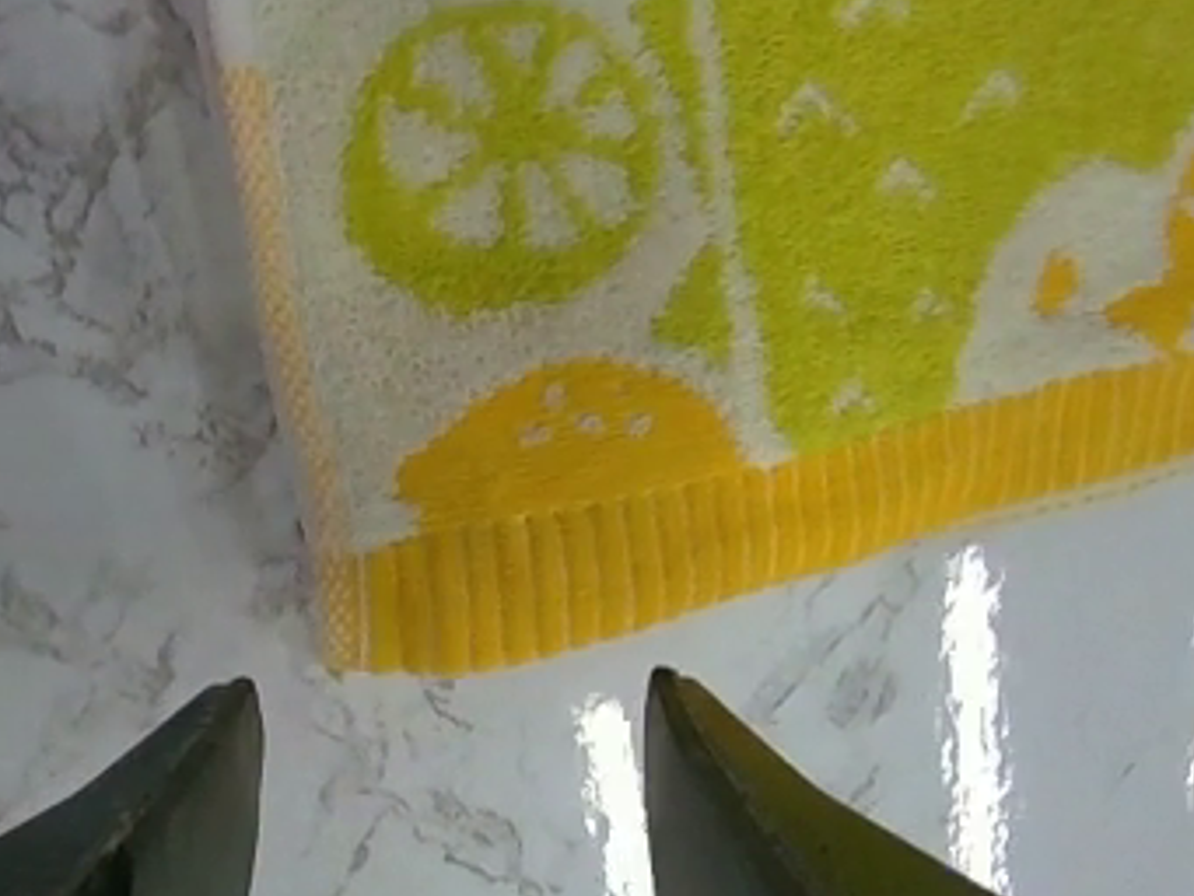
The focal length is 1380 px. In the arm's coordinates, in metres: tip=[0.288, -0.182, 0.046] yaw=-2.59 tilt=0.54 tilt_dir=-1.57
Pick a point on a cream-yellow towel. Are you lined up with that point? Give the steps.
Cream-yellow towel: pixel (810, 134)
Spot straight below the gripper: (385, 610)
Offset right in the picture ≈ 0.054 m
Offset up in the picture ≈ 0.056 m
Picture right, in the arm's axes = (cos(yaw), sin(yaw)) = (cos(-2.59), sin(-2.59)) = (-0.852, -0.524)
Picture up, in the arm's axes = (-sin(yaw), cos(yaw)) = (0.524, -0.852)
Move = offset right * picture right + offset up * picture up = 0.054 * (-0.852, -0.524) + 0.056 * (0.524, -0.852) = (-0.017, -0.076) m
Goal = tip + move = (0.288, -0.182) + (-0.017, -0.076) = (0.271, -0.258) m
Distance to move = sqrt((-0.017)^2 + (-0.076)^2) = 0.078 m
Lined up (within 0.02 m)? 0.078 >= 0.02, so no
